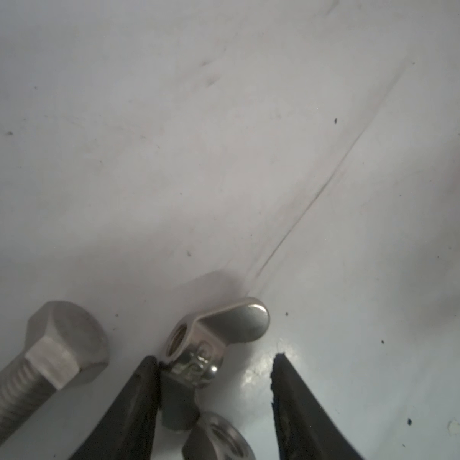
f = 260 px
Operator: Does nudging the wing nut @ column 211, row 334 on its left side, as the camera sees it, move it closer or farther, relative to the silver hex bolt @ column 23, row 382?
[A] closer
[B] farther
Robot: [B]
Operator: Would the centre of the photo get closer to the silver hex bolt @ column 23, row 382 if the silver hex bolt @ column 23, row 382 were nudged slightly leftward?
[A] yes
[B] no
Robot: [B]
